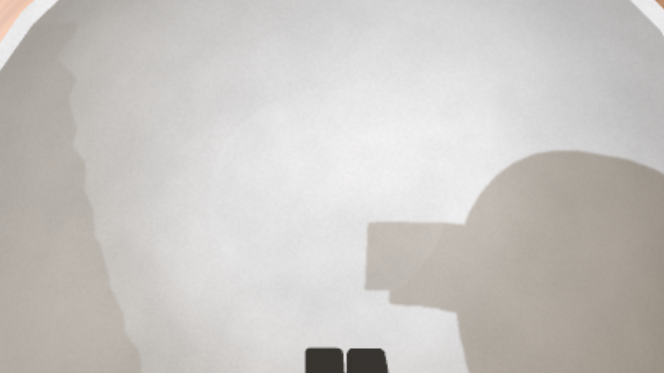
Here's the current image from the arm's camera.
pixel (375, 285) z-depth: 0.213 m
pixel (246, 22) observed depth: 0.172 m
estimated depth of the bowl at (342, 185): 0.201 m
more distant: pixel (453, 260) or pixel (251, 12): Pixel (453, 260)
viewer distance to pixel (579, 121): 0.172 m
